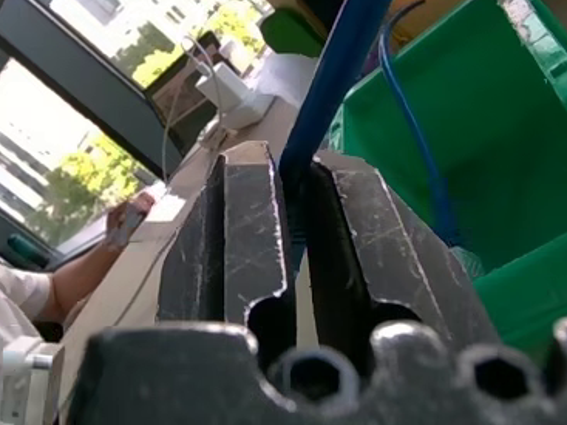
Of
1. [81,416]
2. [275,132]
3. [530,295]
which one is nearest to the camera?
[81,416]

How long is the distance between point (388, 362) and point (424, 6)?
467 millimetres

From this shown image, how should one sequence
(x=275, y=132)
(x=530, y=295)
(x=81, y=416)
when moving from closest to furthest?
1. (x=81, y=416)
2. (x=530, y=295)
3. (x=275, y=132)

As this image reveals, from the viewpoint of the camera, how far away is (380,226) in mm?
79

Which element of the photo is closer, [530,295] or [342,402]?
[342,402]

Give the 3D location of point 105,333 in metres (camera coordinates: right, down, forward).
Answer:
(-0.019, 0.013, 0.064)

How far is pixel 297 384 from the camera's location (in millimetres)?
67

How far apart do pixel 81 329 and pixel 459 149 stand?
2.240 feet

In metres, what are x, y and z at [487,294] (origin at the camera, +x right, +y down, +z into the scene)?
(0.075, 0.030, 0.234)

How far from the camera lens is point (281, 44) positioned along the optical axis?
57.7 cm

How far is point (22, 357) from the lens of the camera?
472mm

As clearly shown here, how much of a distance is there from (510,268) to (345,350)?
0.570ft

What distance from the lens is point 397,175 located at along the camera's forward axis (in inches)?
14.22

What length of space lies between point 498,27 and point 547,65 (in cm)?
10.0

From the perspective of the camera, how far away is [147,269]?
0.836 metres

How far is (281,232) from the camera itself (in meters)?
0.076

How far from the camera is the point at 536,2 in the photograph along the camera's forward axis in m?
0.306

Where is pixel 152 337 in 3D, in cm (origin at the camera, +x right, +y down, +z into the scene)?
(-1.4, 1.3, 6.3)

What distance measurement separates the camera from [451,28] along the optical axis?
0.335 meters

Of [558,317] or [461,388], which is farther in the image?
[558,317]

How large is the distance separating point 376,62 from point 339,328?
1.519 ft

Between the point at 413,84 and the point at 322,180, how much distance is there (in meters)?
0.280

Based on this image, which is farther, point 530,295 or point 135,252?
point 135,252
